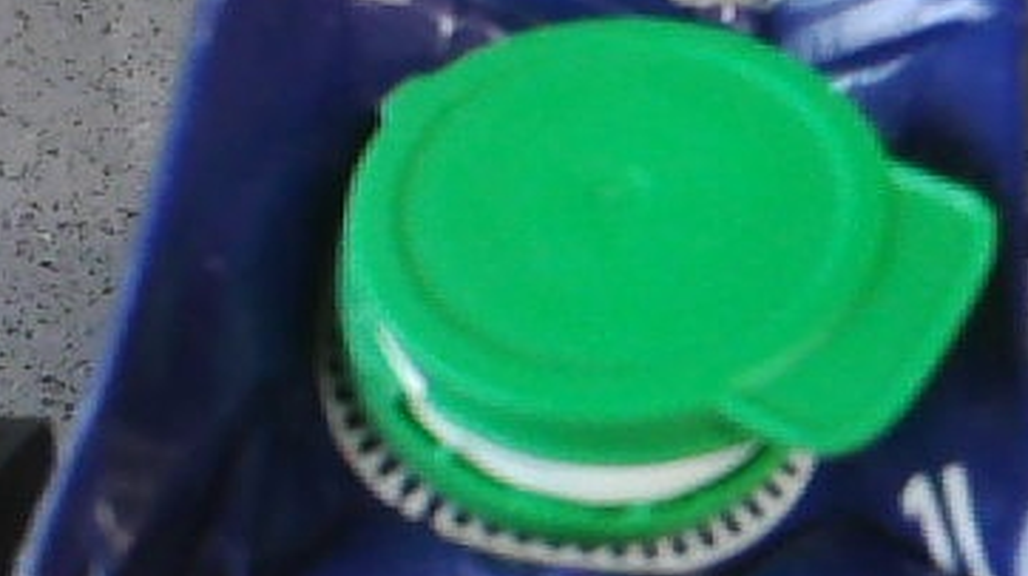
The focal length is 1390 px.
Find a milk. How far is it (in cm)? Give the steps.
Location: (589, 310)
Opposite edges: (120, 295), (1020, 295)
Span in pixels = 1020 - 120 = 900 px
True span: about 5.0 cm
Distance from the camera = focal length * true span / span in pixels = 1390 * 5.0 / 900 = 7.7 cm
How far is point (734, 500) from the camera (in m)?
0.07
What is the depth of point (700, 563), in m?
0.07
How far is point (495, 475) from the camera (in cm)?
7.4
